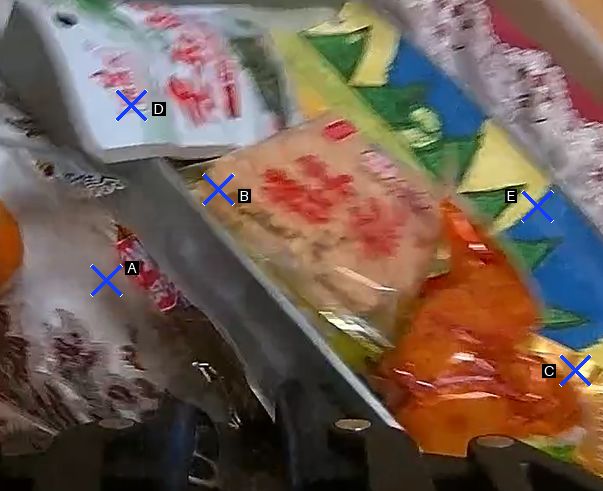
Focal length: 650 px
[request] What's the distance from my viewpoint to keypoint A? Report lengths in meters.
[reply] 0.184
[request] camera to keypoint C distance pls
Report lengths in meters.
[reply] 0.239
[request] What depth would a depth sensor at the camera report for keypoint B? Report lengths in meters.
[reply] 0.197
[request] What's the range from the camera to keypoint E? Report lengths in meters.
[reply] 0.362
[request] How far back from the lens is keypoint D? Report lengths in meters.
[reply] 0.179
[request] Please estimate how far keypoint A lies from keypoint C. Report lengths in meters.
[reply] 0.178
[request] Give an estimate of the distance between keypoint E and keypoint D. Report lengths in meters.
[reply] 0.261
